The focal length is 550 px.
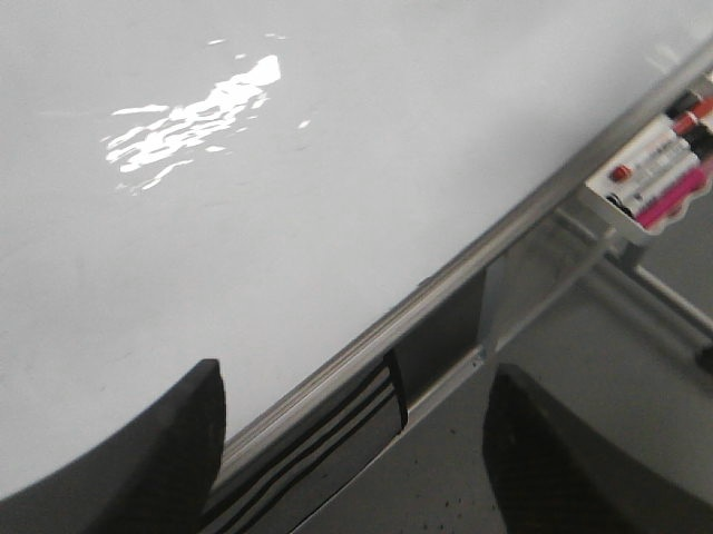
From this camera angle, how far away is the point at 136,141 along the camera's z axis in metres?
0.26

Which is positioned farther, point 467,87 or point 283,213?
point 467,87

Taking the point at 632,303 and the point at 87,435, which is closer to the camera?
the point at 87,435

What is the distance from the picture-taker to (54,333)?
25.7 cm

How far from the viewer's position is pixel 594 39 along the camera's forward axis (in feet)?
1.20

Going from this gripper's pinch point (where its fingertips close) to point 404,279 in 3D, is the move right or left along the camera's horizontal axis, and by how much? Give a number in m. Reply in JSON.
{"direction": "right", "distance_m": 0.030}

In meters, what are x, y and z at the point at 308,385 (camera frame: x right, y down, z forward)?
(-0.029, 0.083, 0.322)

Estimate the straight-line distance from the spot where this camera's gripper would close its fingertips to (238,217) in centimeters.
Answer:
18.4

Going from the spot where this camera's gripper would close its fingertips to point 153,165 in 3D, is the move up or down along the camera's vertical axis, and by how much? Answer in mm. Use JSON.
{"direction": "up", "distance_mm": 71}

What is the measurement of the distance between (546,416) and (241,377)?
23.8cm

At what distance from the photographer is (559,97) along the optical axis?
1.185 ft

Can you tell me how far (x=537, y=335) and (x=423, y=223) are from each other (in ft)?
3.08

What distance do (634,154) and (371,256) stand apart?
0.37 m

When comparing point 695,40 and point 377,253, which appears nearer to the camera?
point 377,253

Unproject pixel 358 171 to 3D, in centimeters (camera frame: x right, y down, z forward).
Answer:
(0.1, -4.1, 30.8)

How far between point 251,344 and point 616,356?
3.419 feet

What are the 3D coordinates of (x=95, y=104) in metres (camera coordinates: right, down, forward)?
(-0.116, -0.062, 0.245)

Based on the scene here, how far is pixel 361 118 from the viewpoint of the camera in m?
0.30

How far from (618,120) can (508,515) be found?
354 mm

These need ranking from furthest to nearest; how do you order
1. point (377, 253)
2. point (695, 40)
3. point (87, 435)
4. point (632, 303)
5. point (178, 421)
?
1. point (632, 303)
2. point (695, 40)
3. point (377, 253)
4. point (87, 435)
5. point (178, 421)

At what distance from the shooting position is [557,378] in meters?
1.13

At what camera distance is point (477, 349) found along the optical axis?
711 millimetres

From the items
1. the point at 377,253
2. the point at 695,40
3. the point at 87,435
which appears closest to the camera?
the point at 87,435

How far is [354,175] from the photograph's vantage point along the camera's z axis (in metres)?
0.31

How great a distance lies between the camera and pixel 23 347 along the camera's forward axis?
0.25 meters

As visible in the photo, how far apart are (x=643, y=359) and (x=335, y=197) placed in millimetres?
1052

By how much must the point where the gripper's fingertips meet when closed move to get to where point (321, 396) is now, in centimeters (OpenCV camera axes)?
(-2.1, 5.7, 20.8)
